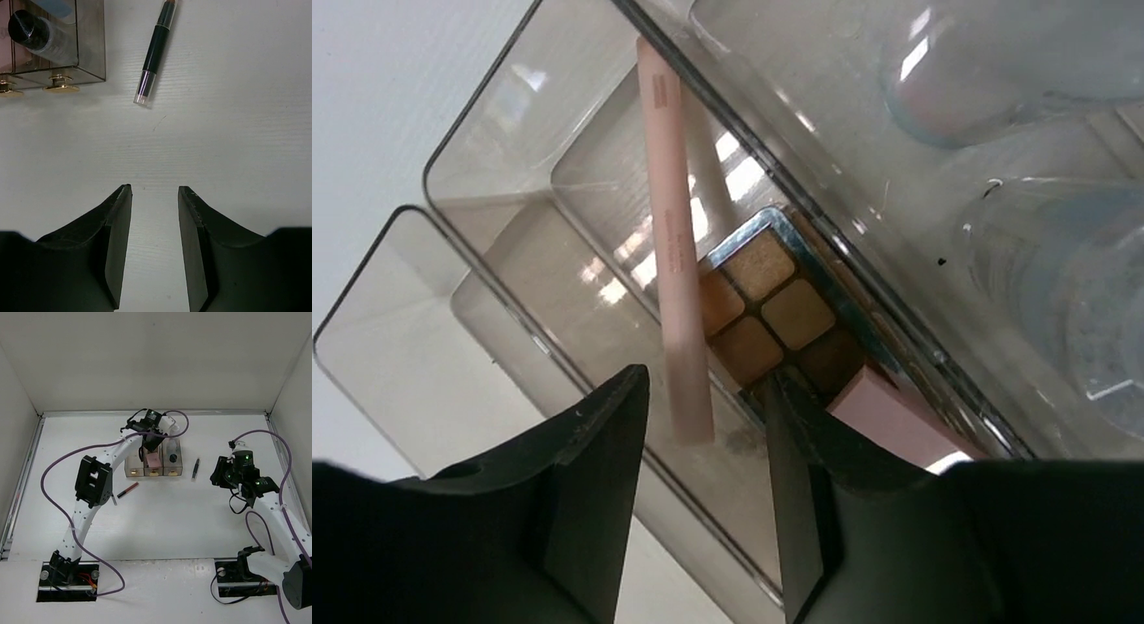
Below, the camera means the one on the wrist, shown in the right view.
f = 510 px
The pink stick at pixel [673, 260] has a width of 1.1 centimeters.
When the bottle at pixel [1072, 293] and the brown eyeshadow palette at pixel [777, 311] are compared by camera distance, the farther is the brown eyeshadow palette.
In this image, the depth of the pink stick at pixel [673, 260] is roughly 14.5 centimeters.
